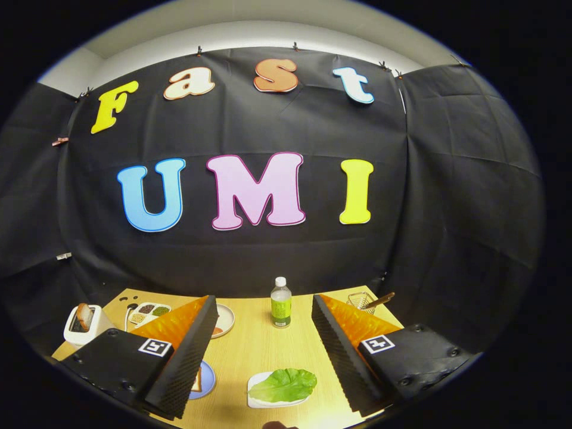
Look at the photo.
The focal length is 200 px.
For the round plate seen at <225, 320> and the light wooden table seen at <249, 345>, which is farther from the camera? The round plate
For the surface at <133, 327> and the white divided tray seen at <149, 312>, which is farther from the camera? The white divided tray seen at <149, 312>
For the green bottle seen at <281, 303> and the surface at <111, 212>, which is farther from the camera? The surface at <111, 212>
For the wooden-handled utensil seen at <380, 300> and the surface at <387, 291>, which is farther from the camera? The surface at <387, 291>
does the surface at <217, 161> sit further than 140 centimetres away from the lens No
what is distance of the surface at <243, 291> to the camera 78.6 centimetres
